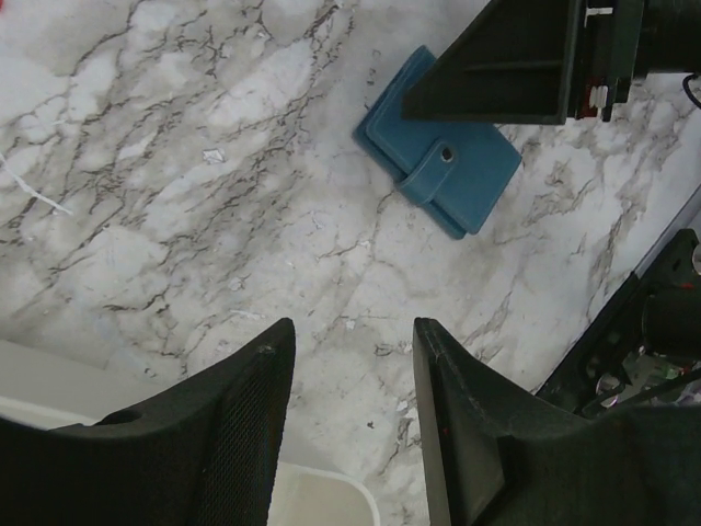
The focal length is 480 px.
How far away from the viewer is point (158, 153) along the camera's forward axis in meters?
0.242

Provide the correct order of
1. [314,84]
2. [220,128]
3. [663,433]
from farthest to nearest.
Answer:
[314,84]
[220,128]
[663,433]

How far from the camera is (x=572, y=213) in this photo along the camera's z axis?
377 millimetres

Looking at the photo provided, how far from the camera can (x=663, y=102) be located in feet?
1.408

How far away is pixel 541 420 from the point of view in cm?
6.8

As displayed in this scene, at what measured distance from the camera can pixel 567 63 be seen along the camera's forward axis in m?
0.184

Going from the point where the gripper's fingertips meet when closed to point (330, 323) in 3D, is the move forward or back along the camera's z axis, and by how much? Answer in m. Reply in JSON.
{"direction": "forward", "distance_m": 0.136}

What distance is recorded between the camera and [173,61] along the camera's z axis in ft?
0.799

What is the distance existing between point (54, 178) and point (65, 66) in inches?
2.02

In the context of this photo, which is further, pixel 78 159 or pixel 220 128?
pixel 220 128

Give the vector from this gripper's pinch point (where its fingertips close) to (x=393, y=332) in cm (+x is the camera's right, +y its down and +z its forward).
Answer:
(2.7, 2.4, 15.5)

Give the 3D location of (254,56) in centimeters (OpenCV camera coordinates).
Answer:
(-5.2, -11.2, 26.2)

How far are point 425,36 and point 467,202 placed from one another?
0.367 feet

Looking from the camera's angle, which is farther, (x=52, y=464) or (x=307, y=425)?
(x=307, y=425)

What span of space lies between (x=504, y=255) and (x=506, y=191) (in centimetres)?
4.8

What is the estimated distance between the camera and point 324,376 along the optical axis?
28.4 cm

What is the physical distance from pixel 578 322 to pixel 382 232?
202 mm

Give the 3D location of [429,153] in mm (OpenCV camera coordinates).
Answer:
(50, -67, 293)

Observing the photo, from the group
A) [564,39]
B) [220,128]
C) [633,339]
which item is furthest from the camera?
[633,339]

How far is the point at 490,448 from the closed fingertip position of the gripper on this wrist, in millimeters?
96

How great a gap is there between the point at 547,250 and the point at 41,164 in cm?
32.9

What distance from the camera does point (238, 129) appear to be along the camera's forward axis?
258mm

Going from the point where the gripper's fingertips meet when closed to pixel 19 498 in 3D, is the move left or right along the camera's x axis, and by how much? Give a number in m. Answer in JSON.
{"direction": "left", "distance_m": 0.027}

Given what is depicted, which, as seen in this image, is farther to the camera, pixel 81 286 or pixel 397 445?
pixel 397 445

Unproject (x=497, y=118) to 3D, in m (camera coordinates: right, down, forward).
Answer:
(0.067, -0.065, 0.212)

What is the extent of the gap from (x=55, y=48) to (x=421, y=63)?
194mm

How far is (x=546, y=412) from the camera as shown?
2.84 inches
